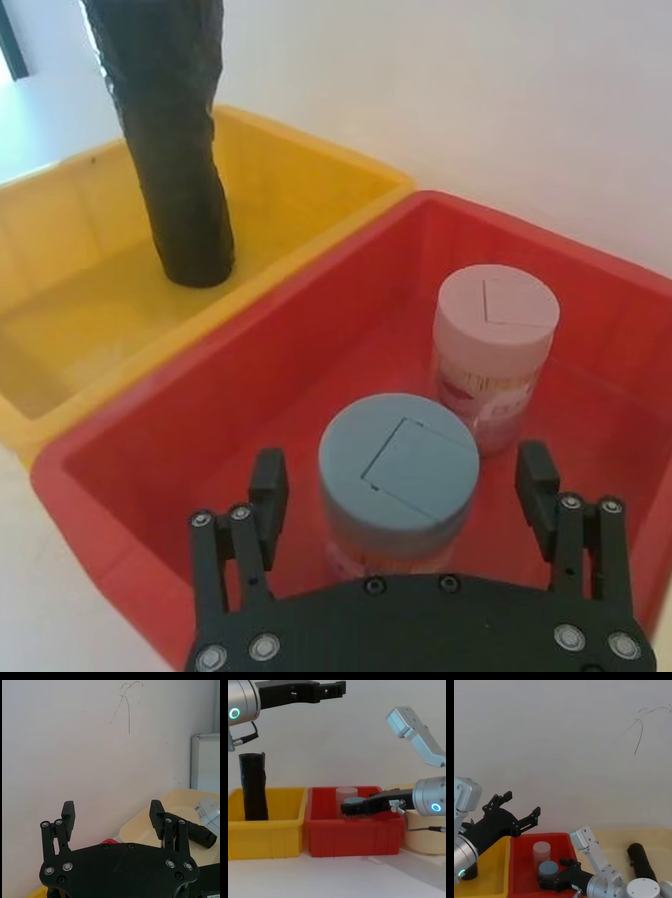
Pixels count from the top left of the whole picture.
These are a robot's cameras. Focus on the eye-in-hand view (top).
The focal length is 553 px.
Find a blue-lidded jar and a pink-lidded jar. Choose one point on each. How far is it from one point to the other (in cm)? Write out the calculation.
Blue-lidded jar: pixel (396, 482), depth ≈ 15.8 cm
Pink-lidded jar: pixel (495, 350), depth ≈ 20.9 cm
Gap across the image ≈ 5.3 cm
Depth gap = 20.9 − 15.8 = 5.1 cm
Straight-line distance = √(gap across the image² + depth gap²) = √(5.3² + 5.1²) = 7.4 cm
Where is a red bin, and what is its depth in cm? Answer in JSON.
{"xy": [657, 350], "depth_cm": 26.5}
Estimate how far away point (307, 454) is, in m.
0.260
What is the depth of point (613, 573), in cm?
12.7
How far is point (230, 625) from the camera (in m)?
0.105
